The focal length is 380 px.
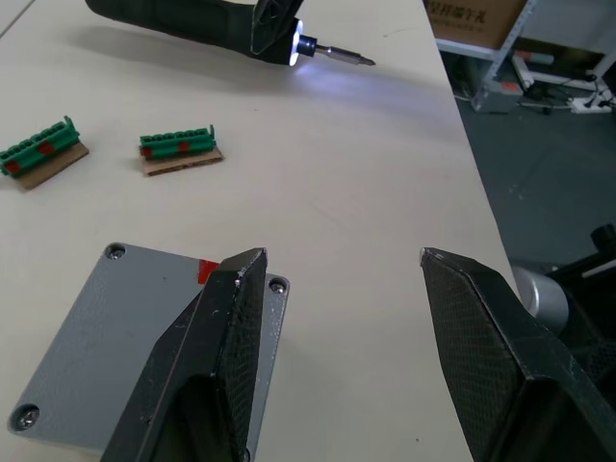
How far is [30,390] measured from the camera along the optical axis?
0.117m

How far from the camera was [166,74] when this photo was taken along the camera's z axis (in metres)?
0.301

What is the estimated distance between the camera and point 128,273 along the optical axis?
145mm

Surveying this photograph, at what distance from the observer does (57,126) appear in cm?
23.1

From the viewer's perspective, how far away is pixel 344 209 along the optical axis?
0.250 metres

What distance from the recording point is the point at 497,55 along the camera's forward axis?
141.7 cm

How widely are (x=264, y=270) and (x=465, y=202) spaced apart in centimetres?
22.2

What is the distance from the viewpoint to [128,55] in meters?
0.308

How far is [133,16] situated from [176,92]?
7.2 cm

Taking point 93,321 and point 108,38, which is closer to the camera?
point 93,321

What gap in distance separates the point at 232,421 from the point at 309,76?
0.313 metres

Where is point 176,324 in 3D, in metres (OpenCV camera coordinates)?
(-0.023, 0.016, 0.066)

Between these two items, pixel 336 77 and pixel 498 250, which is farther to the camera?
pixel 336 77

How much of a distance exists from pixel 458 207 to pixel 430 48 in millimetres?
217

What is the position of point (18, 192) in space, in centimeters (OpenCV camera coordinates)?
(-17.2, -2.3, 22.1)

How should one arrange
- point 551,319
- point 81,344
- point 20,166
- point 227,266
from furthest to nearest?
1. point 551,319
2. point 20,166
3. point 81,344
4. point 227,266

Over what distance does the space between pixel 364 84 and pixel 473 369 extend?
1.004ft

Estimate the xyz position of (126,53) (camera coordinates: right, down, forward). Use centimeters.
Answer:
(-15.0, -14.7, 30.9)

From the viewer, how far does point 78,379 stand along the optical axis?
0.398 ft

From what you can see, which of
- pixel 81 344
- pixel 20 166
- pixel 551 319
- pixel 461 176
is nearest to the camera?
pixel 81 344

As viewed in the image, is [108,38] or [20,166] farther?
[108,38]

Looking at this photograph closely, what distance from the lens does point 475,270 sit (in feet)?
0.250

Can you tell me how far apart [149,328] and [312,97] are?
23.6 cm
